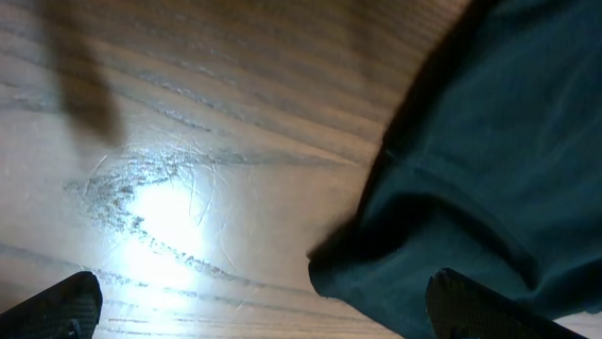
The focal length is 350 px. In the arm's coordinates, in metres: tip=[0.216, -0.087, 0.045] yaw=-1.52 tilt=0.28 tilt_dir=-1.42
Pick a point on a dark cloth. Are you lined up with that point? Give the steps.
Dark cloth: at (480, 206)
Where the gripper would land: (225, 191)
Offset right in the picture ≈ 0.136 m
Offset up in the picture ≈ -0.025 m
Picture right, in the arm's axes = (cos(yaw), sin(yaw)) = (cos(-1.52), sin(-1.52)) = (0.051, -0.999)
Picture up, in the arm's axes = (-sin(yaw), cos(yaw)) = (0.999, 0.051)
Move = offset right · picture right + offset up · picture up = 0.136 · (0.051, -0.999) + (-0.025) · (0.999, 0.051) = (-0.018, -0.137) m
Target = tip + move = (0.216, -0.087) + (-0.018, -0.137) = (0.198, -0.224) m
Distance to move = √((-0.018)² + (-0.137)²) = 0.138 m
Lined up (within 0.02 m)? 0.138 ≥ 0.02, so no
